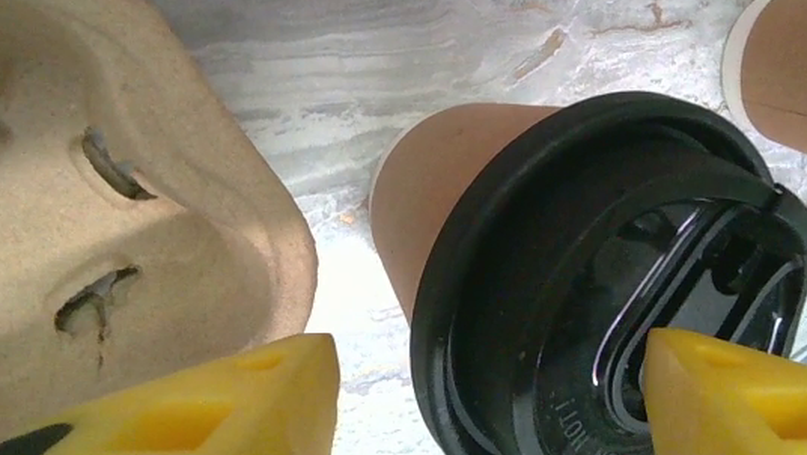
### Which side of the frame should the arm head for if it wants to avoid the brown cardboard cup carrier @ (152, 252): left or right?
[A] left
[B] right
B

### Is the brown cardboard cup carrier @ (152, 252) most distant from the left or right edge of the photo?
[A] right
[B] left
A

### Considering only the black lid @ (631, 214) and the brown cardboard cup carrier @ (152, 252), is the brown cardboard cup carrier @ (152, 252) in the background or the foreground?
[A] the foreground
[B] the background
B

